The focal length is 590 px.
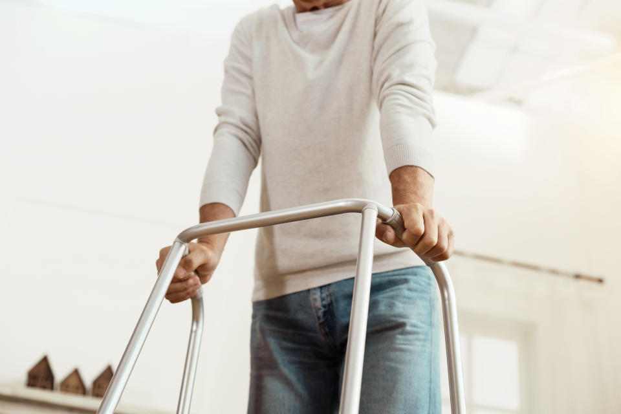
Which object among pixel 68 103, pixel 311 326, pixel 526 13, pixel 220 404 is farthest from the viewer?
pixel 526 13

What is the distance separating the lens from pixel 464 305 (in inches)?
114

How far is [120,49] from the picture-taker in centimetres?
302

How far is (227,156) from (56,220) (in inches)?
68.9

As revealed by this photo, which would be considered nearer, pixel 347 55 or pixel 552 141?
pixel 347 55

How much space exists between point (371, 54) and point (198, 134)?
6.21 ft

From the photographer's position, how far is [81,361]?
233 centimetres

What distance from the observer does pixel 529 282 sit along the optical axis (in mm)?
2951

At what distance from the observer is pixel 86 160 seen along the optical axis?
2.70 metres

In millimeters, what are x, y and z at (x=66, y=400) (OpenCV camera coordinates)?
(-870, 688, 2109)

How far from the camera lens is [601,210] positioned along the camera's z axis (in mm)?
3189

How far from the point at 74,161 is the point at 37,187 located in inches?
7.7

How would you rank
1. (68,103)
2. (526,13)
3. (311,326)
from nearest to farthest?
(311,326), (68,103), (526,13)

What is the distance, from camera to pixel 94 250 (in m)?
2.52

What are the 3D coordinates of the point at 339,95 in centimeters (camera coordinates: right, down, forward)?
(5, -20, 104)

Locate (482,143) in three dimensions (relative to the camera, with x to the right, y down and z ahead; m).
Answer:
(0.95, -0.35, 3.26)

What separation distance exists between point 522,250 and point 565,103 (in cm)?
113

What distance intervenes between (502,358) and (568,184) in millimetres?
1045

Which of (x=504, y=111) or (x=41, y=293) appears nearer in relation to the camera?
(x=41, y=293)

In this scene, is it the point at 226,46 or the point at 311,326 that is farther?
the point at 226,46

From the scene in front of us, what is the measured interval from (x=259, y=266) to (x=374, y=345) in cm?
28

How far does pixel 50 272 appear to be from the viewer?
96.7 inches

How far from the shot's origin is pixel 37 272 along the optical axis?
8.03 feet
